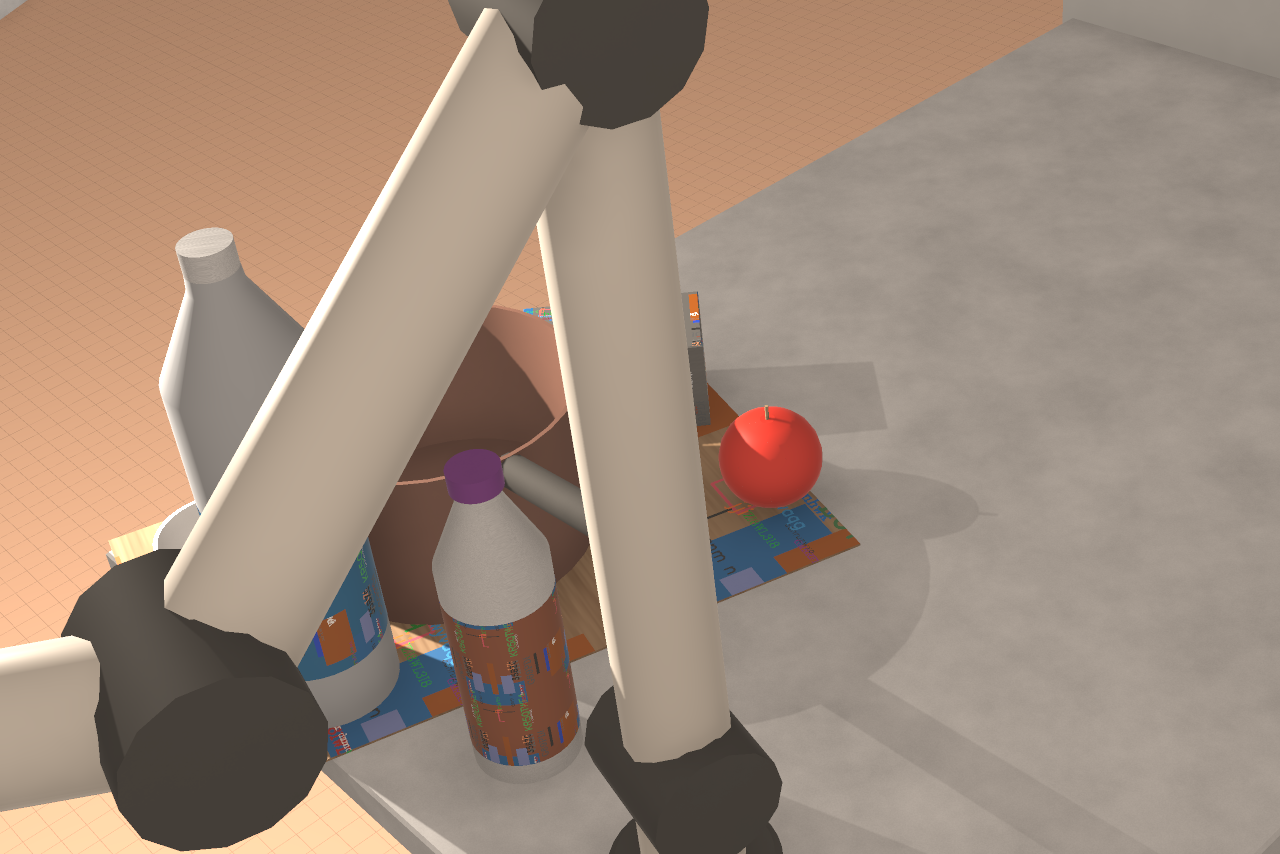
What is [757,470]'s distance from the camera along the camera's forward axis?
3.827 ft

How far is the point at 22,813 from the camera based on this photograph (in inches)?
83.76

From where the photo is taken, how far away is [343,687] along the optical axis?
3.506 ft

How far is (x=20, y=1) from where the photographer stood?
421.6 centimetres

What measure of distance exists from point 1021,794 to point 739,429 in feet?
1.023

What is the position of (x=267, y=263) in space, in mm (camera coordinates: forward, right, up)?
(3116, -639, 281)

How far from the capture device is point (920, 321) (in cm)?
136.8

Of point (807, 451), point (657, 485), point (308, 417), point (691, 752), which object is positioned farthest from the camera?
point (807, 451)

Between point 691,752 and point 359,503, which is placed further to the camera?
point 691,752

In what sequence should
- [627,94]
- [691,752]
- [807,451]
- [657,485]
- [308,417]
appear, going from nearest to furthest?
[308,417]
[627,94]
[657,485]
[691,752]
[807,451]

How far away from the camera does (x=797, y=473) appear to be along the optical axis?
116.9cm

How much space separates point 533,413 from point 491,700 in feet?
1.031

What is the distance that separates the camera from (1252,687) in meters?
1.032

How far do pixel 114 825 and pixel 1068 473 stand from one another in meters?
1.333

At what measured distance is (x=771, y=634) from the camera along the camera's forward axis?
3.639ft

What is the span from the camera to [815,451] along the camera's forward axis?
1.179 meters

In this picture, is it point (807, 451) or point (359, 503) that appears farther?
point (807, 451)

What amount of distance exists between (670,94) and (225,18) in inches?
141.05

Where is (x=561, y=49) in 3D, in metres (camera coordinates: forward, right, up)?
(0.620, -0.027, 0.129)

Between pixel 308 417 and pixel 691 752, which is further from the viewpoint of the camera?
pixel 691 752

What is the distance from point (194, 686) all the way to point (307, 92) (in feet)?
10.615

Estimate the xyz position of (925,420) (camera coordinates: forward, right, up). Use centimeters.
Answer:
(126.7, 19.9, 0.5)

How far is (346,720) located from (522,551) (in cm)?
20.5
